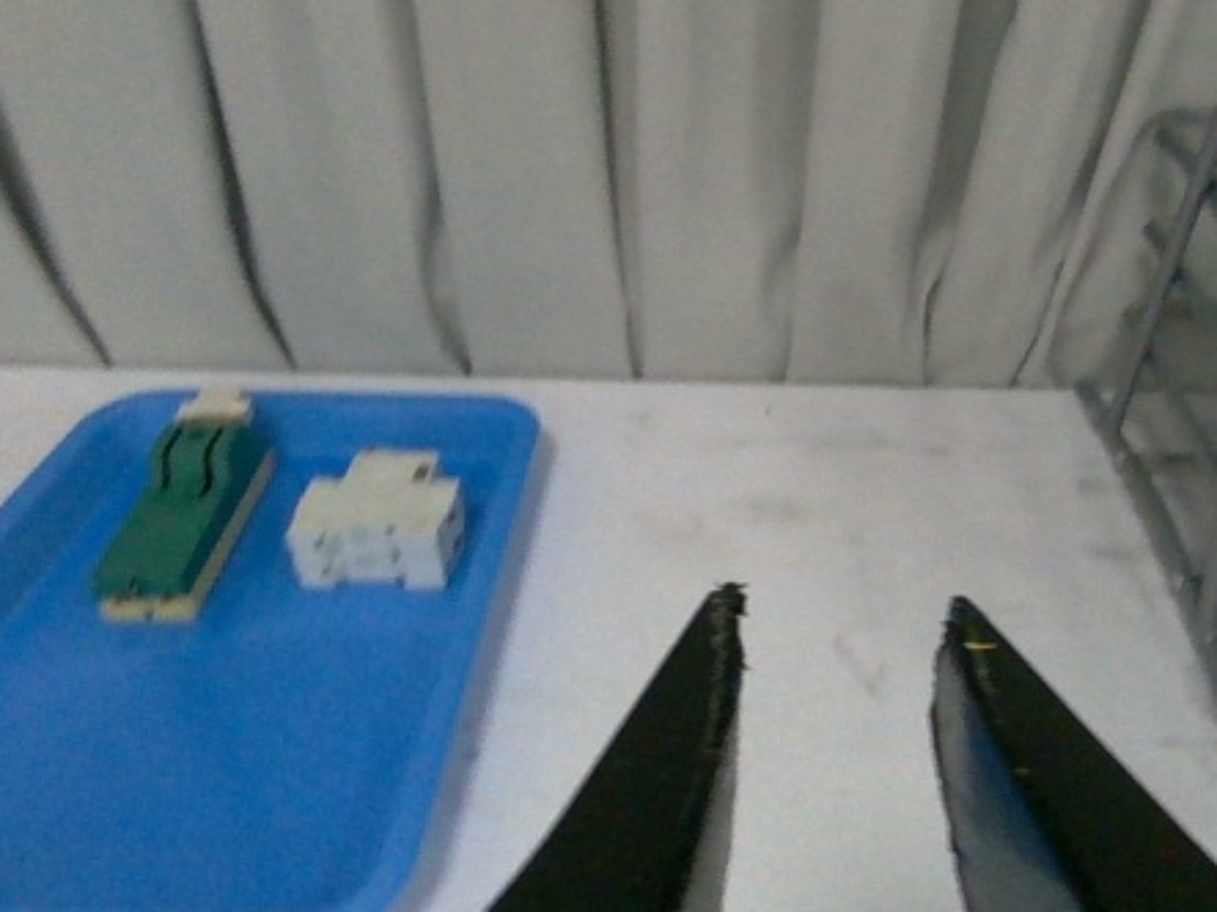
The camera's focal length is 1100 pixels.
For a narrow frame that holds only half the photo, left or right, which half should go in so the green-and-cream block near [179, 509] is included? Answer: left
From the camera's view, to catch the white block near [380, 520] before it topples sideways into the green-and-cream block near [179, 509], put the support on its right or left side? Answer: left
